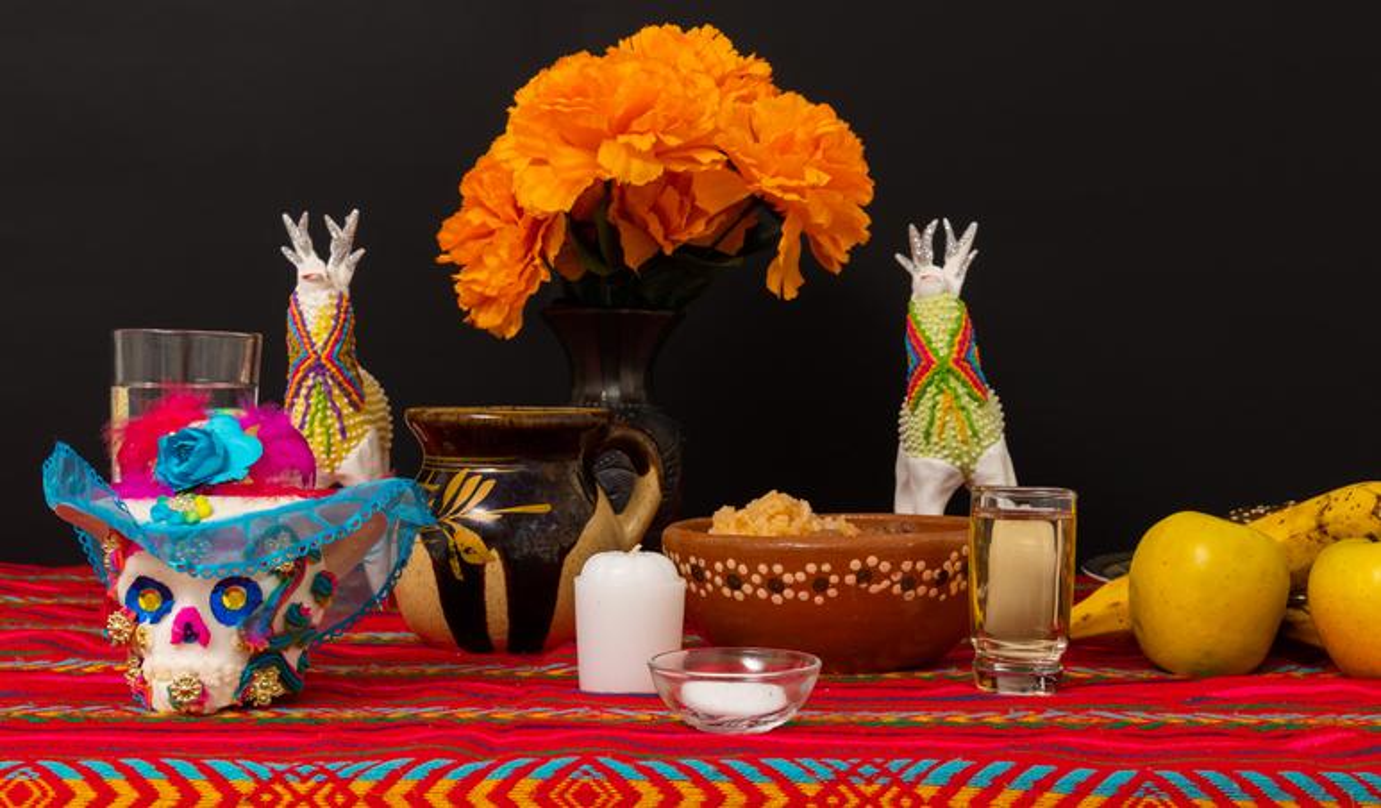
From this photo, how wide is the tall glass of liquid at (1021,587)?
5.0cm.
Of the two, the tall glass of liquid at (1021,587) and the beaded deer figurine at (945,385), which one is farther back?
The beaded deer figurine.
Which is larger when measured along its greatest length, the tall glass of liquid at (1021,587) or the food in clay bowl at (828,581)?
The food in clay bowl.
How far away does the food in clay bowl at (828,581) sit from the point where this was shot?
112.9cm.
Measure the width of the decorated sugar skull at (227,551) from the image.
15.7cm.
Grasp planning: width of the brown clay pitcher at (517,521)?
14.6cm.
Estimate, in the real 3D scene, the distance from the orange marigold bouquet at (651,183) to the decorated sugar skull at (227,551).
37.3cm.
